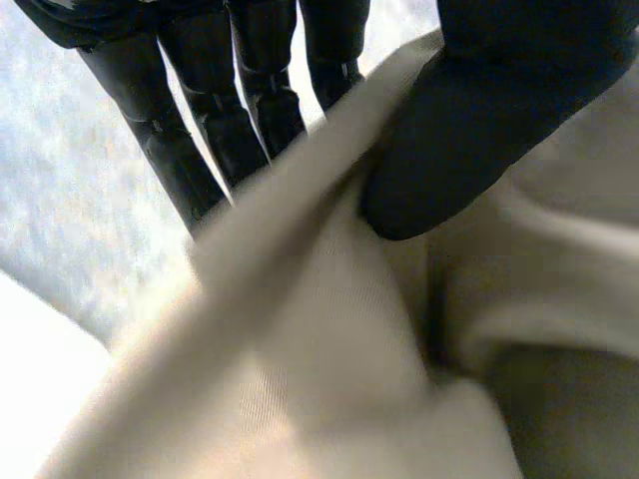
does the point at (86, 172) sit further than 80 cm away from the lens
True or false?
false
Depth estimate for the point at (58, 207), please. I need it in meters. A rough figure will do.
0.44 m
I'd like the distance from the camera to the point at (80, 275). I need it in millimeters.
456 mm
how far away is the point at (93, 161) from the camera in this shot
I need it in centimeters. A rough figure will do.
44 cm
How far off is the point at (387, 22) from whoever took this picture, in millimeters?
515 mm
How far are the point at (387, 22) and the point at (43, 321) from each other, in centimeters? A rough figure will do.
55 cm
